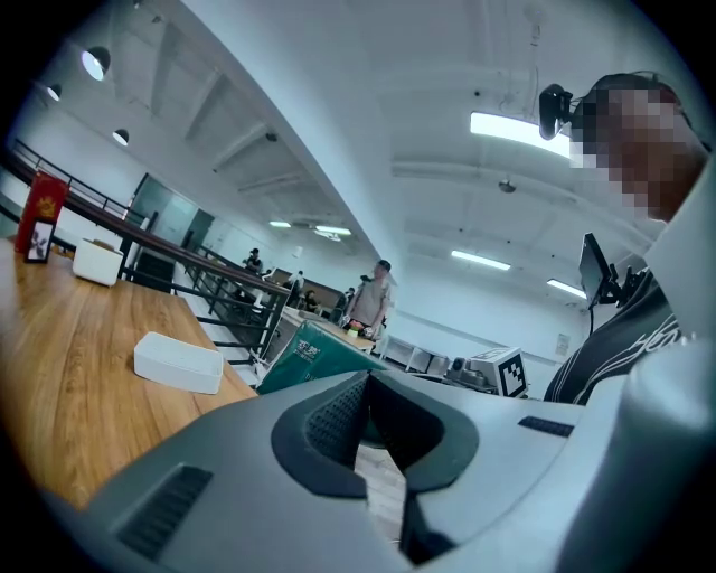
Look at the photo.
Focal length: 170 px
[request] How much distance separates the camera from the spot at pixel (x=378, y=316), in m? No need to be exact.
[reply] 2.7 m
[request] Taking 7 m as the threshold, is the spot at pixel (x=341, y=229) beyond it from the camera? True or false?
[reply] False
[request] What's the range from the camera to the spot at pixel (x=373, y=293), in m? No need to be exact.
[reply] 2.7 m
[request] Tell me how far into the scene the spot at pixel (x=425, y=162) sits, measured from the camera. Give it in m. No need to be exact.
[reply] 2.5 m
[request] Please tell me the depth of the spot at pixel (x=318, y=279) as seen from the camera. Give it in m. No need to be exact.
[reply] 6.2 m
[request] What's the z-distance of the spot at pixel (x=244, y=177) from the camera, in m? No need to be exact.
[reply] 4.6 m
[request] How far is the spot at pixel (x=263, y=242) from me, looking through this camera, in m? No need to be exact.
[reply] 6.9 m
